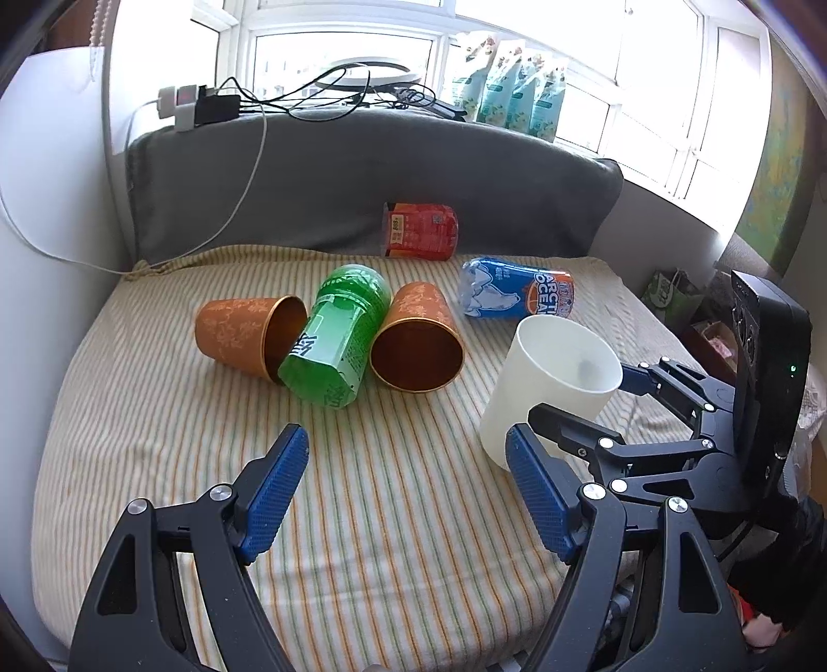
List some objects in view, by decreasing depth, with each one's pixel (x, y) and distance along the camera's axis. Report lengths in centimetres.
green bag: [670, 296]; 60.3 cm
green white pouch: [547, 107]; 49.5 cm
black power adapter: [213, 108]; 27.7 cm
brown patterned cup: [418, 347]; 27.3 cm
brown patterned cup: [253, 336]; 20.8 cm
green plastic bottle: [325, 366]; 20.6 cm

